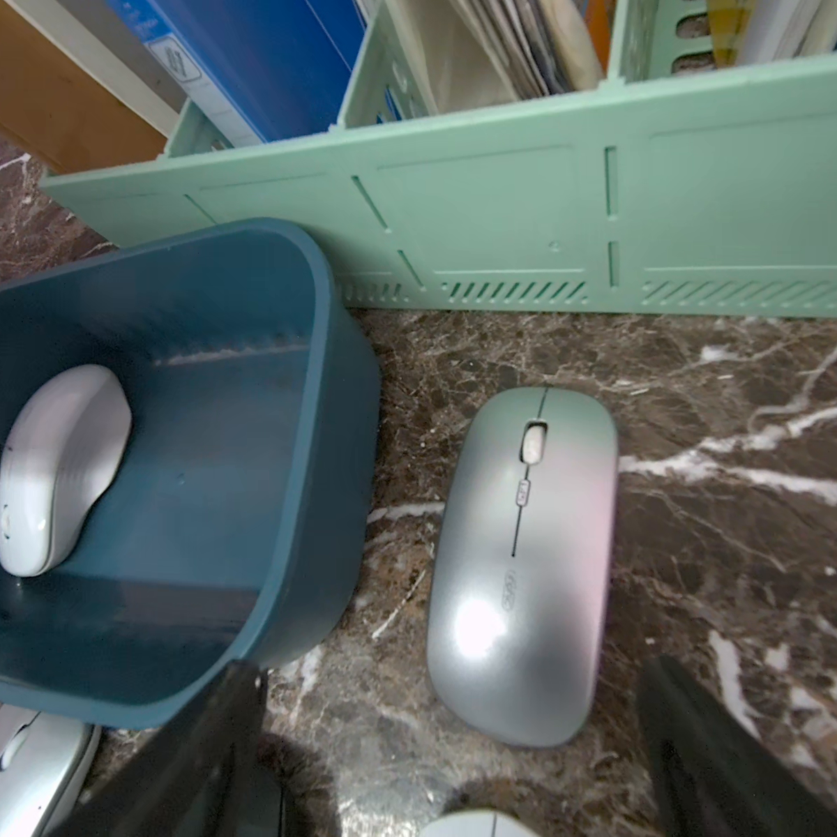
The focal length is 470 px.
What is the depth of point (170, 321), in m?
0.244
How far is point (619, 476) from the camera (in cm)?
17.1
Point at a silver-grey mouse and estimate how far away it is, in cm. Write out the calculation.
Location: (529, 515)
Edges: (435, 555), (607, 574)
Apparent size = √((607 − 435)² + (574 − 555)²) = 173 px
True size ≈ 5.5 cm
Depth = focal length × true size ÷ apparent size = 470 × 5.5 ÷ 173 = 14.9 cm
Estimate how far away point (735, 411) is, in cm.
16.4
